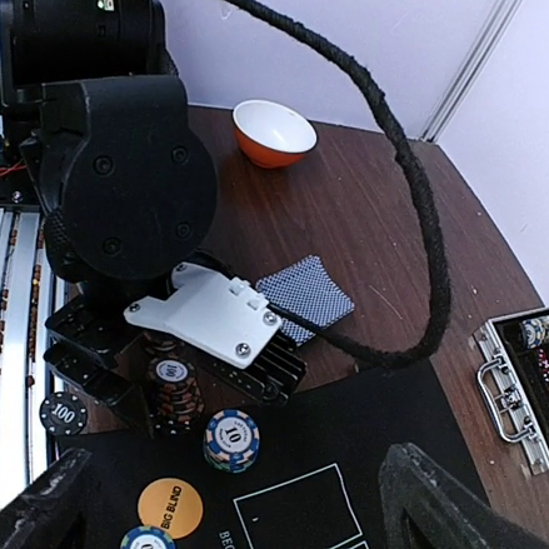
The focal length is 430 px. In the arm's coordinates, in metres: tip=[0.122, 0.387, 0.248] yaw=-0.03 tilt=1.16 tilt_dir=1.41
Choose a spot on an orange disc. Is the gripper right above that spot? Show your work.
Orange disc: pixel (169, 505)
Going straight down, the gripper lands at: (153, 529)
Offset right in the picture: about 0.011 m
Offset up in the picture: about 0.019 m
Picture right, in the arm's axes = (cos(yaw), sin(yaw)) = (cos(-0.03), sin(-0.03)) = (1.000, -0.030)
Picture up, in the arm's axes = (-sin(yaw), cos(yaw)) = (0.030, 1.000)
Move = offset right * picture right + offset up * picture up = 0.011 * (1.000, -0.030) + 0.019 * (0.030, 1.000) = (0.012, 0.019) m
Target = tip + move = (0.122, 0.387) + (0.012, 0.019) = (0.134, 0.406) m
Distance to move = sqrt(0.012^2 + 0.019^2) = 0.022 m
Lined up (within 0.02 m)? 0.022 >= 0.02, so no
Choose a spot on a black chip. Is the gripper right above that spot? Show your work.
Black chip: pixel (63, 412)
Going straight down, the gripper lands at: (153, 529)
Offset right in the picture: about -0.077 m
Offset up in the picture: about 0.085 m
Picture right, in the arm's axes = (cos(yaw), sin(yaw)) = (cos(-0.03), sin(-0.03)) = (1.000, -0.030)
Picture up, in the arm's axes = (-sin(yaw), cos(yaw)) = (0.030, 1.000)
Move = offset right * picture right + offset up * picture up = -0.077 * (1.000, -0.030) + 0.085 * (0.030, 1.000) = (-0.074, 0.087) m
Target = tip + move = (0.122, 0.387) + (-0.074, 0.087) = (0.048, 0.474) m
Distance to move = sqrt((-0.074)^2 + 0.087^2) = 0.114 m
Lined up (within 0.02 m)? 0.114 >= 0.02, so no
